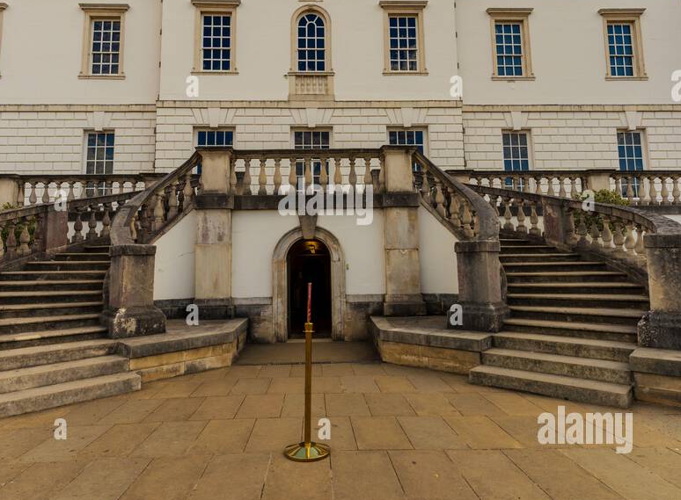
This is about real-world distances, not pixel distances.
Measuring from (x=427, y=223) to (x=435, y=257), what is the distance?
772 mm

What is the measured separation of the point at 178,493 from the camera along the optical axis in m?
3.26

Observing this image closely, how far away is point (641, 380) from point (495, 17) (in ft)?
53.4

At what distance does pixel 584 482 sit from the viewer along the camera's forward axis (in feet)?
11.5

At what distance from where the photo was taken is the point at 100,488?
3.33 metres

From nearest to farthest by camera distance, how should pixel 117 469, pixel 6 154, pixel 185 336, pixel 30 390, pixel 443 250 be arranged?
pixel 117 469
pixel 30 390
pixel 185 336
pixel 443 250
pixel 6 154

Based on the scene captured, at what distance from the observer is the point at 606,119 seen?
17.0m

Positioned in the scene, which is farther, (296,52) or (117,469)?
(296,52)

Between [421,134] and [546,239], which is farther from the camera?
[421,134]

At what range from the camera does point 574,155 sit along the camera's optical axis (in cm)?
1683

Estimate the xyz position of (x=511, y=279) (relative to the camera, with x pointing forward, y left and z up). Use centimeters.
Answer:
(866, -349, -61)

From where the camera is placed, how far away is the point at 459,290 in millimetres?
7617

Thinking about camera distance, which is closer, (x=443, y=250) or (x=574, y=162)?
(x=443, y=250)

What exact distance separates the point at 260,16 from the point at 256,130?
177 inches

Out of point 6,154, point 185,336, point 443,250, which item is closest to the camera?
point 185,336

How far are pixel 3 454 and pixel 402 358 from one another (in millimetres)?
5655

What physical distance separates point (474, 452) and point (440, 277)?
520 cm

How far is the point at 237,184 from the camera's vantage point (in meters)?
9.46

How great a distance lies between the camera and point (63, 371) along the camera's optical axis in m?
5.68

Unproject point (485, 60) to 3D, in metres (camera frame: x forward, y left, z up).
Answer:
(16.86, -5.82, 7.70)

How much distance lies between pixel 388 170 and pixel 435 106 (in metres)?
7.86

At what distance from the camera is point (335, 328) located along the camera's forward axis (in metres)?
9.32

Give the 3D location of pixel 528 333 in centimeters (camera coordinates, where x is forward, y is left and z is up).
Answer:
(711, -314, -140)
